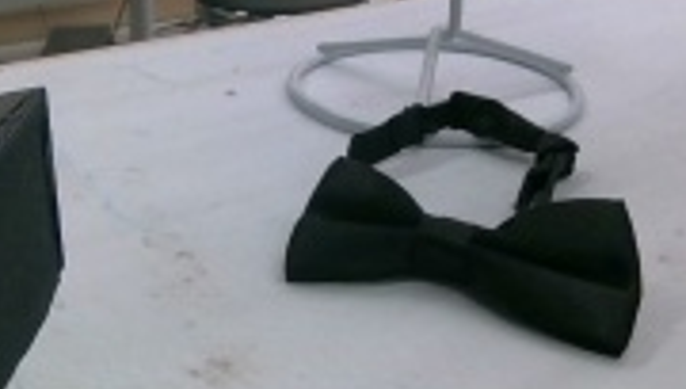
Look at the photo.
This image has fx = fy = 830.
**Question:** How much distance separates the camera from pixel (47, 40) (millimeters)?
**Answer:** approximately 2444 mm

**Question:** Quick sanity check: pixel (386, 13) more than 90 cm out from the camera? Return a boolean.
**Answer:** false

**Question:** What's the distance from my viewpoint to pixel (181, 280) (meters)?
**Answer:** approximately 0.246 m

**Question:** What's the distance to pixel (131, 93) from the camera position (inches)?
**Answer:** approximately 15.0 in

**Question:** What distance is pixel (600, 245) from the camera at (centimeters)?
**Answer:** approximately 23.4 cm

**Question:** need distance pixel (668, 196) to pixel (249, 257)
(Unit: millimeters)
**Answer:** approximately 153 mm

